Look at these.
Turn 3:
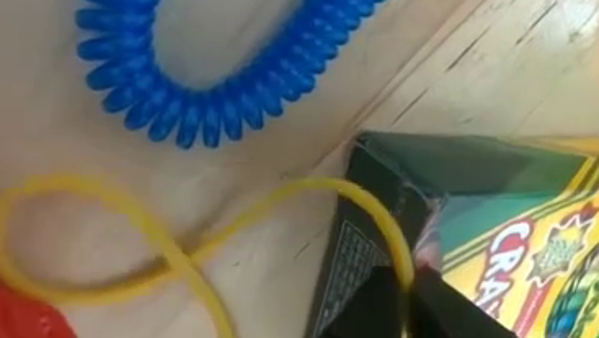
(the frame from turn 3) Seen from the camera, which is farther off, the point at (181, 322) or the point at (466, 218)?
the point at (181, 322)
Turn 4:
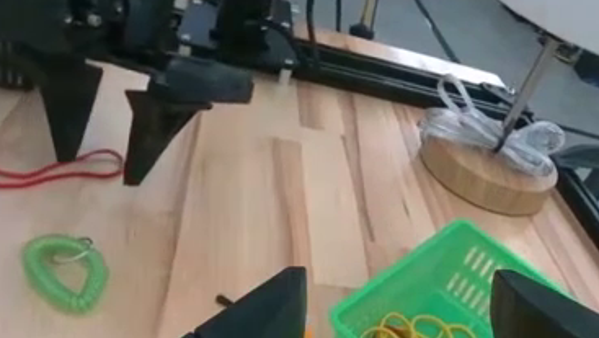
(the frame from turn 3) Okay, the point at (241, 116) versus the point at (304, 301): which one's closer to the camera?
the point at (241, 116)
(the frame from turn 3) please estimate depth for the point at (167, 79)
8.9 centimetres
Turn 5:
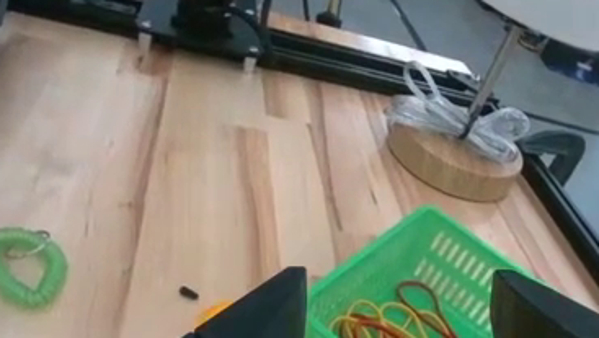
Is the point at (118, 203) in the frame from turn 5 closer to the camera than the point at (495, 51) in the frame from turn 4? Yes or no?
yes
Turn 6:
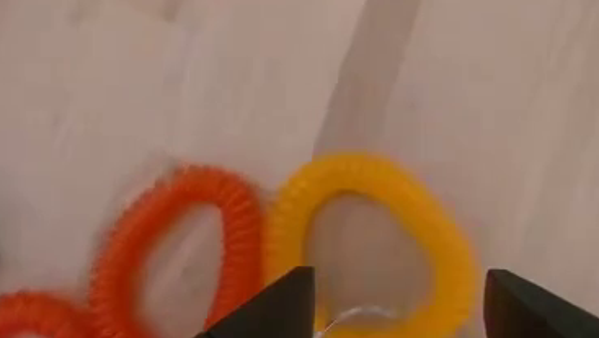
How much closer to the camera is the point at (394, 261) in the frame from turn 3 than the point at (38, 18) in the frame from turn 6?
5.6 centimetres
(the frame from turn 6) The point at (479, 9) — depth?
13.6 centimetres
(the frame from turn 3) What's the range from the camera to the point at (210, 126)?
9.4 centimetres
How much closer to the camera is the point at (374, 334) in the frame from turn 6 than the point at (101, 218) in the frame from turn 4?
24.0 centimetres
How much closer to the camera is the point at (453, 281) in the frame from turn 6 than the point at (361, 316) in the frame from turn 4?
17.3 centimetres
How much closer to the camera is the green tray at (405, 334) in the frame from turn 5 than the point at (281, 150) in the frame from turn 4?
15.3 centimetres
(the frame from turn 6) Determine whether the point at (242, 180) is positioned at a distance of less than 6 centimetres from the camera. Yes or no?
no
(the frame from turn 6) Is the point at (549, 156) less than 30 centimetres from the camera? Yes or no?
yes
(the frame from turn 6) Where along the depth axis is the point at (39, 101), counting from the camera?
15.0 centimetres
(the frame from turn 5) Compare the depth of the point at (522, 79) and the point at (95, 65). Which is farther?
the point at (522, 79)
